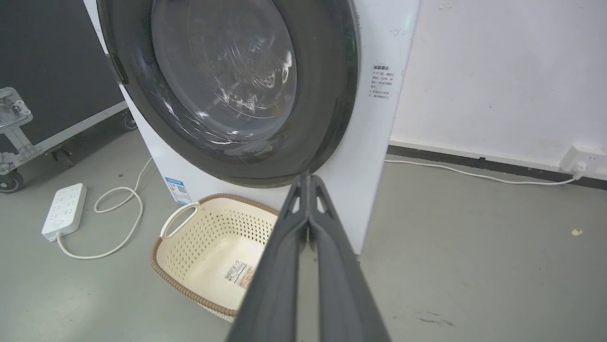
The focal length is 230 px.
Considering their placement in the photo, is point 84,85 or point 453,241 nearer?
point 453,241

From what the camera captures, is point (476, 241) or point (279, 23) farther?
point (476, 241)

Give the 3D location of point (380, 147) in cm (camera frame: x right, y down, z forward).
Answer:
(13.5, -3.7, 40.1)

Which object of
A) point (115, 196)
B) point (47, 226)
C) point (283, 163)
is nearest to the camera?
point (283, 163)

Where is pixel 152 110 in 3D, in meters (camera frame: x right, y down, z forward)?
(-0.322, -0.126, 0.497)

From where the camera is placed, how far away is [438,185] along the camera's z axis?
0.84 meters

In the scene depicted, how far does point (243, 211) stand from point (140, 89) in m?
0.37

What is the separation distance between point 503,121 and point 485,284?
558 millimetres

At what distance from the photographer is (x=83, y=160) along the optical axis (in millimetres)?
1055

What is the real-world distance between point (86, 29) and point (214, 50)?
3.007 ft

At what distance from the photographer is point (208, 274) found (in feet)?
1.97

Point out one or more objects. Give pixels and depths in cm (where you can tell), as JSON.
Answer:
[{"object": "door", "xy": [228, 86], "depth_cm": 48.2}, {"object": "wall socket", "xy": [583, 158]}]

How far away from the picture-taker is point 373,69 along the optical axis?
13.08 inches

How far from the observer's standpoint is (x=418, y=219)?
0.73 metres

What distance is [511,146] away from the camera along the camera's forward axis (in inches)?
32.14

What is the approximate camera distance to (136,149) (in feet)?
3.65

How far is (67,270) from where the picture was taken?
2.039ft

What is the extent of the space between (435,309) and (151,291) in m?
0.69
